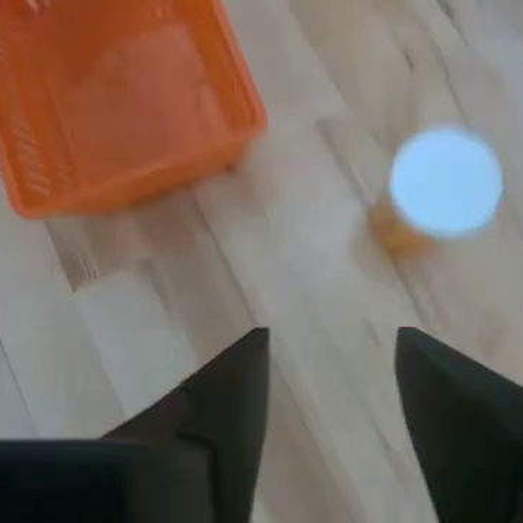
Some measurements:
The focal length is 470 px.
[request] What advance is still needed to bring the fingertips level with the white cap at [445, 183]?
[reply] About 8.9 centimeters.
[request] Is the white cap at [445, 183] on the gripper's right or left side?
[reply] Right.
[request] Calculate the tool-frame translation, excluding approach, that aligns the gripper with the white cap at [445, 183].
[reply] Right by 5.0 centimeters and up by 2.0 centimeters.
